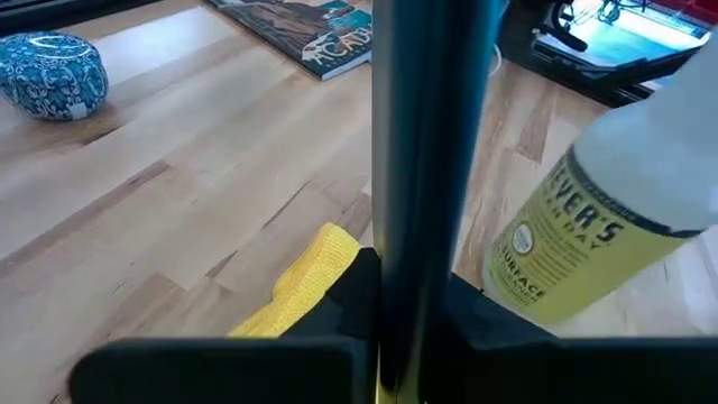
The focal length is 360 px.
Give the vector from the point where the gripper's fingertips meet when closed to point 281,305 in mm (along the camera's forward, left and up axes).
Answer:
(75, 51, -32)

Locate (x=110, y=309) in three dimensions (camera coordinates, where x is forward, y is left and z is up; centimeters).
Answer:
(18.8, 13.1, -5.4)

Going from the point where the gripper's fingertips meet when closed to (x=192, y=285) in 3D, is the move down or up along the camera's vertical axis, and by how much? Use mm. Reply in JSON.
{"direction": "down", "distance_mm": 26}

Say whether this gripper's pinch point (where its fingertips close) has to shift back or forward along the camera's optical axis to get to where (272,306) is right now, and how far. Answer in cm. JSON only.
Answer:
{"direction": "forward", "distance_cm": 7.8}

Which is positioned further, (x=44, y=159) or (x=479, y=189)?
(x=479, y=189)

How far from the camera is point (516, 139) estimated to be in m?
0.394

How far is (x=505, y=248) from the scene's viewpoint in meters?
0.223

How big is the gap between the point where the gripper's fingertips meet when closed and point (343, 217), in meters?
0.158

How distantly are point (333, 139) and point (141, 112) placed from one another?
155mm

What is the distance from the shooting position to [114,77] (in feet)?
1.006

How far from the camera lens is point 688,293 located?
298 mm

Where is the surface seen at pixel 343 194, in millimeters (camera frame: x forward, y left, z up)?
(280, 14, 9)

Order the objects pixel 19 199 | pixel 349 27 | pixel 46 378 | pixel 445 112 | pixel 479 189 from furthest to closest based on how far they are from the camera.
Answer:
pixel 349 27 → pixel 479 189 → pixel 19 199 → pixel 46 378 → pixel 445 112

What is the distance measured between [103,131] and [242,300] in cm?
17.3

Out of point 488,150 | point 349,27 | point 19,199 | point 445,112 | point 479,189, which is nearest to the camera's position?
point 445,112

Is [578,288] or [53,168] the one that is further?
[53,168]

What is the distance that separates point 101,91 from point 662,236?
351 millimetres

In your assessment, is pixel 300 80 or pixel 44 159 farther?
pixel 300 80

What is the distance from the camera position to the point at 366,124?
347 mm

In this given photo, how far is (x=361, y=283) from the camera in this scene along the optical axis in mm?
80

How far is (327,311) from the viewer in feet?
0.224

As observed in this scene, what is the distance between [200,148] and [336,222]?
12.0 cm

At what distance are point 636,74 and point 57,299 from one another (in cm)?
63.5

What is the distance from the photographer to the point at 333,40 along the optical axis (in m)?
0.424

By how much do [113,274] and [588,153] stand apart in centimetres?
25.1

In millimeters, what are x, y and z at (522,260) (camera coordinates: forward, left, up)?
(208, -92, -31)

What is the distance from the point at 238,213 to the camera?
246 millimetres
